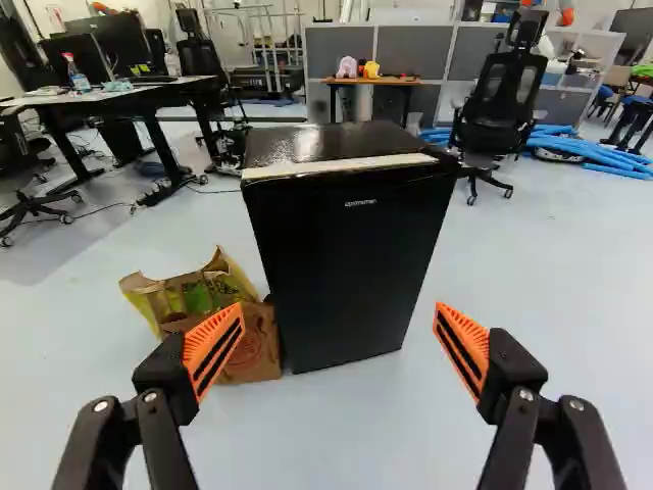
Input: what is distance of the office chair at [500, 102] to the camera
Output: 158.7 cm
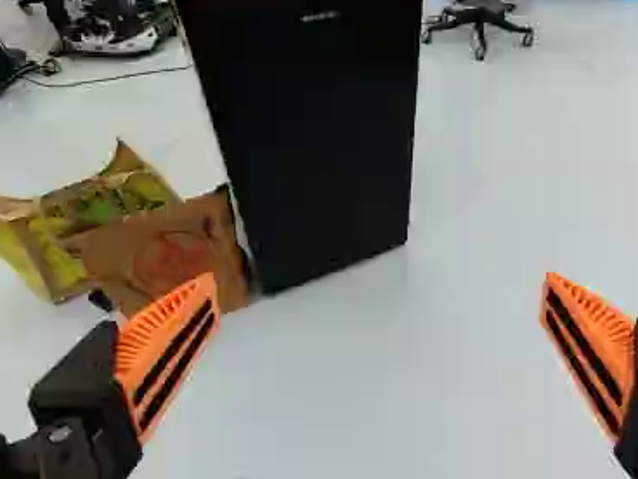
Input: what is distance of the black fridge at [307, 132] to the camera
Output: 86.0 cm
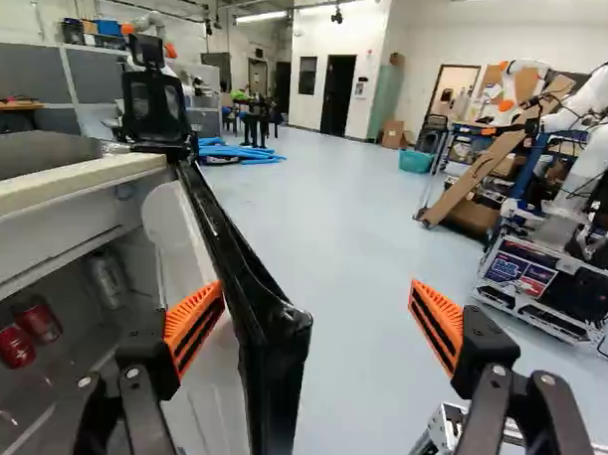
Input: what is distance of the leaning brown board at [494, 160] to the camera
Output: 175.3 cm
